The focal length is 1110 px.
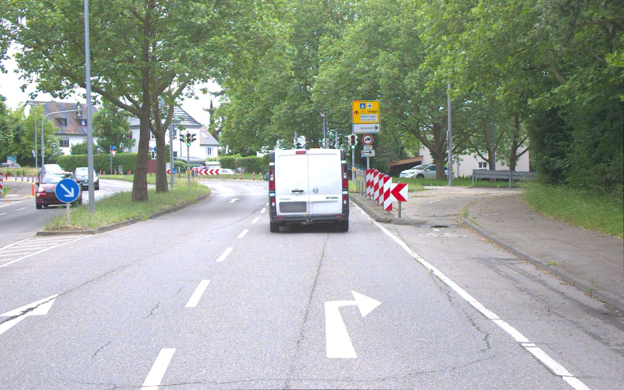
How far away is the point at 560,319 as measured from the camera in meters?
11.5

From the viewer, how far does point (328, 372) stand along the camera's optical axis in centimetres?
845

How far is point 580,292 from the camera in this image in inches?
552

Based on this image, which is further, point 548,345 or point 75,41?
point 75,41

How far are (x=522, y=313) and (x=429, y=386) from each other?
4.24 metres

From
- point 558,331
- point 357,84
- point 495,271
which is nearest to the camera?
point 558,331

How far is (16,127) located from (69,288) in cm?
6248

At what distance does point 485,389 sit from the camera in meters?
7.95

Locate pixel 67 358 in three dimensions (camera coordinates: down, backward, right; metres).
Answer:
(1.37, -9.17, -2.00)

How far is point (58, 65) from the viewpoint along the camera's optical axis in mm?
36917

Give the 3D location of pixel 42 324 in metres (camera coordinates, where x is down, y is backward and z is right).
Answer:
(1.32, -11.09, -2.67)

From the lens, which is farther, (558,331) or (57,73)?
(57,73)

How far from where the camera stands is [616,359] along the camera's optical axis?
9.17m

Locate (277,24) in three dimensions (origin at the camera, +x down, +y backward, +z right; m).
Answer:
(-5.88, -39.64, -1.17)

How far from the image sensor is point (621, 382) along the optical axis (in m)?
8.29

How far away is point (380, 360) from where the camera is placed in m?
8.92

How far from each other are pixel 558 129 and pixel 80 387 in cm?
3929

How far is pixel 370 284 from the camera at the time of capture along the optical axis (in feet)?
48.2

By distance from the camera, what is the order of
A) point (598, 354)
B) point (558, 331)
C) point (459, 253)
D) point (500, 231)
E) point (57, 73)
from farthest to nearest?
point (57, 73), point (500, 231), point (459, 253), point (558, 331), point (598, 354)

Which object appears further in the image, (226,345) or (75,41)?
(75,41)

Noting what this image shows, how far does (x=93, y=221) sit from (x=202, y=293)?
48.1 ft

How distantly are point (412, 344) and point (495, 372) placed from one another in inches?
48.9

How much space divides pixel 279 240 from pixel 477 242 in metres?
4.09
